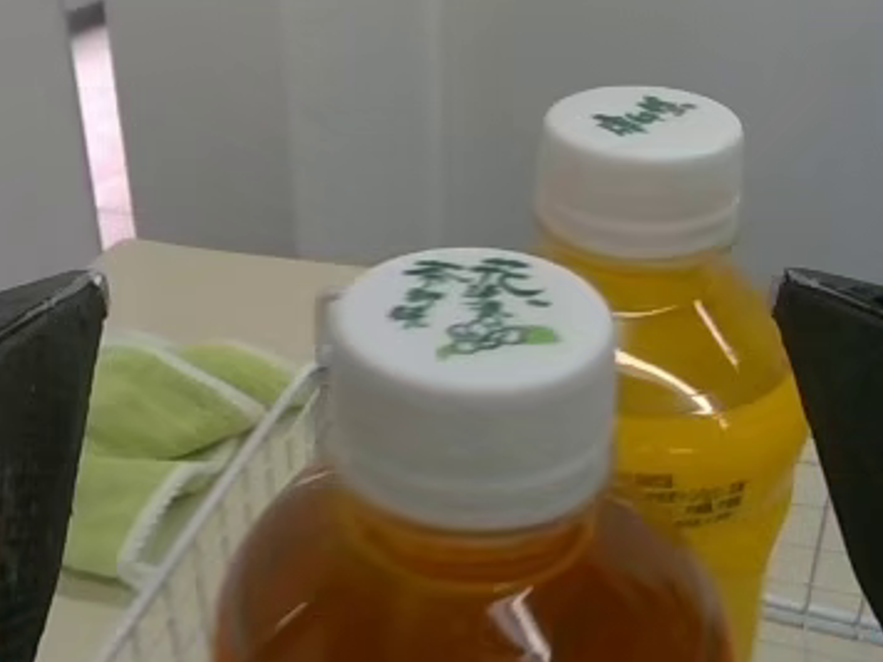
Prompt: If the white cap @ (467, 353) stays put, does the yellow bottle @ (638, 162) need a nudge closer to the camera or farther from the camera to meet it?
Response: closer

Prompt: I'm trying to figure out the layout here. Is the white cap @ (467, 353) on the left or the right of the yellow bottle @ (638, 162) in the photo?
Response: left

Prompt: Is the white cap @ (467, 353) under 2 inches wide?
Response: yes

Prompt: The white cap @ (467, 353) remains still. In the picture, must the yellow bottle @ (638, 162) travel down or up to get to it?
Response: down

